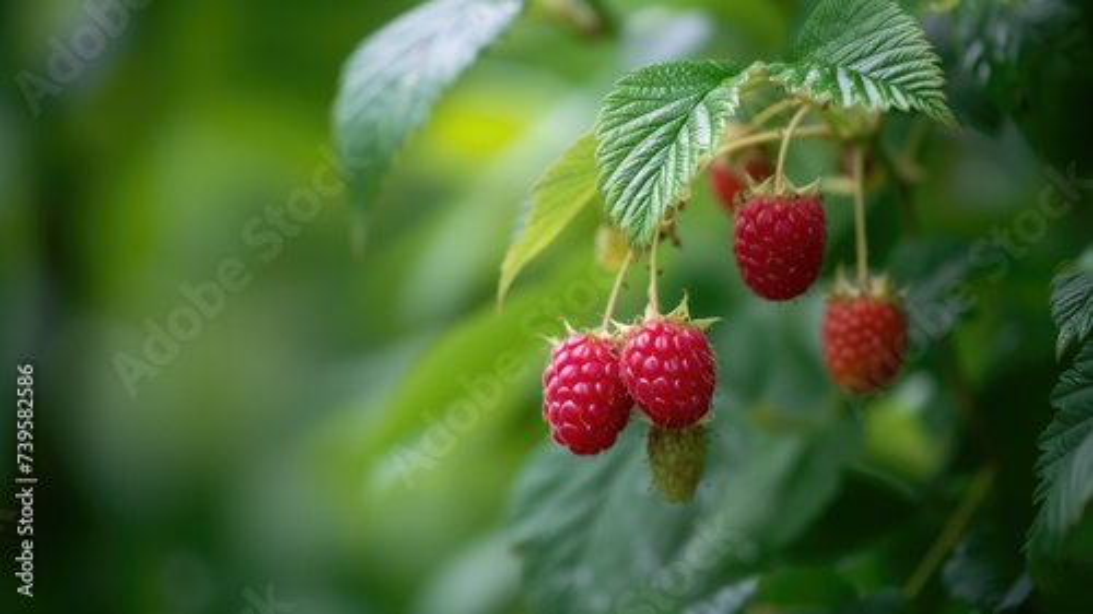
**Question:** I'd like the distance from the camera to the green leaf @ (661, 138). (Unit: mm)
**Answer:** 356 mm

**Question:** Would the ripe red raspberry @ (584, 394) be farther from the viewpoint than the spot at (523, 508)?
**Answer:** nope

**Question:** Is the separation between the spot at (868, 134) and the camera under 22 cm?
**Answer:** nope

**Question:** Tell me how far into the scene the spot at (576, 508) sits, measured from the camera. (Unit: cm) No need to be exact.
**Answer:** 48 cm

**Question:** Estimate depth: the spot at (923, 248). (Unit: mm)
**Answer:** 460 mm

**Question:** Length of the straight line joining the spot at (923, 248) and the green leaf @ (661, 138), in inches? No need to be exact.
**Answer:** 5 in

